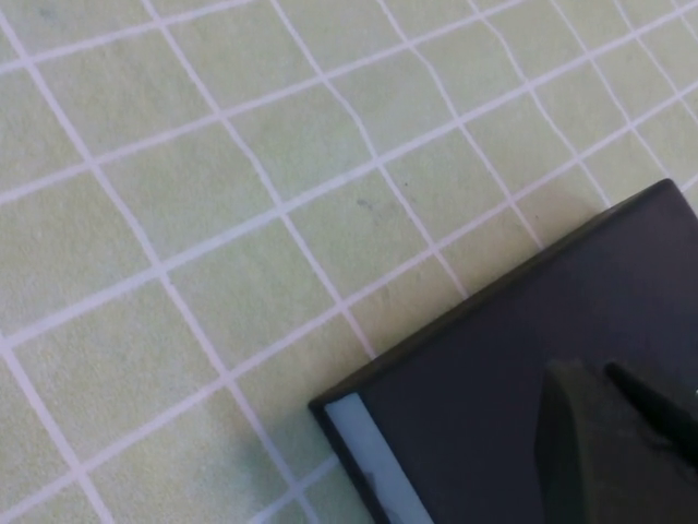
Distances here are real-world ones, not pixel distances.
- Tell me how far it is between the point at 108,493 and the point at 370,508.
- ~7.6 cm
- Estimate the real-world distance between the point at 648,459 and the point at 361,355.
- ~14.7 cm
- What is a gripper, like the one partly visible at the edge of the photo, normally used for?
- Grasping and holding objects
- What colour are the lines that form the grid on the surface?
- The grid lines are a pale pinkish white.
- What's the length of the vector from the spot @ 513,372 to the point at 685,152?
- ~19.4 cm
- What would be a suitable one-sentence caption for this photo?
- A dark, flat object with a pale strip near one end lies on a greenish surface with a light grid pattern.
